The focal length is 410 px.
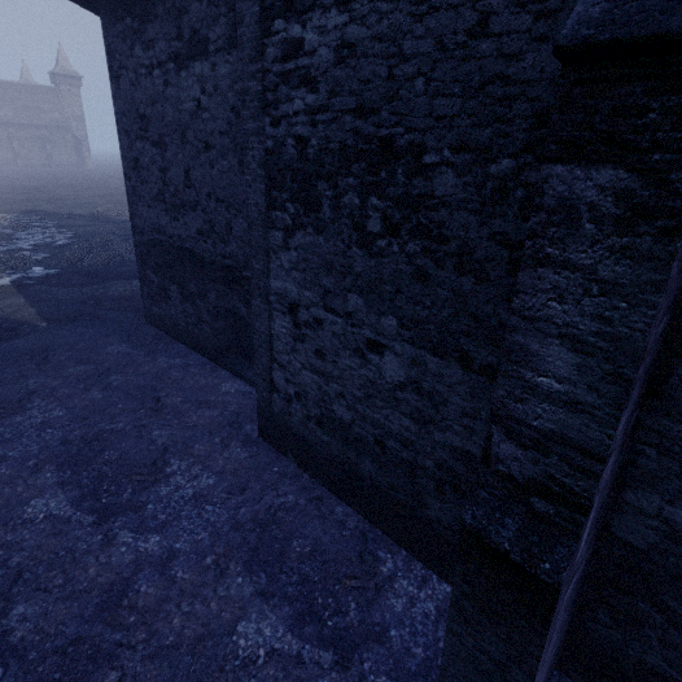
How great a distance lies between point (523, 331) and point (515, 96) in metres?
1.78

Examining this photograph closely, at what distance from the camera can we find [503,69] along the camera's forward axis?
8.91 feet

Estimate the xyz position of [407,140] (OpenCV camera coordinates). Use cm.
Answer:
(58, -173, 343)

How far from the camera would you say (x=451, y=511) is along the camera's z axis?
429 cm

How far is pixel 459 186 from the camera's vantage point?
3.21 m

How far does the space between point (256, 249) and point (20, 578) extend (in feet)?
14.3

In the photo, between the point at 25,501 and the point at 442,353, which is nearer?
the point at 442,353

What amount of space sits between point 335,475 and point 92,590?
277cm

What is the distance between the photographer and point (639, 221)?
1.65 meters

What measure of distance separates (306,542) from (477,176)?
174 inches

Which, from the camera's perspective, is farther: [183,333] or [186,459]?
[183,333]

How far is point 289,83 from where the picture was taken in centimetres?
424

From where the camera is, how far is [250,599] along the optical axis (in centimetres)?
452

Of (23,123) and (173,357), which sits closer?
(173,357)

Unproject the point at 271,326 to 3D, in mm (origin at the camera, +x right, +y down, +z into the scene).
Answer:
(-934, -220, 5764)

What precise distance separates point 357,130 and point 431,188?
1.00 m

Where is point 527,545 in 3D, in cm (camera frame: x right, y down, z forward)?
(103, 112, 232)

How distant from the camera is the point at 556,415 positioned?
2119 millimetres

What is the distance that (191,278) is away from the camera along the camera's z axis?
28.5 ft

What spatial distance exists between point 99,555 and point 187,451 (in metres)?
1.77

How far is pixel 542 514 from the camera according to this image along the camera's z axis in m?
2.32

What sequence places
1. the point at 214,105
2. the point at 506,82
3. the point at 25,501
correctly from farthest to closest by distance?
the point at 214,105 > the point at 25,501 > the point at 506,82

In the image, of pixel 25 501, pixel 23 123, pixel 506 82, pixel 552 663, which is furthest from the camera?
pixel 23 123
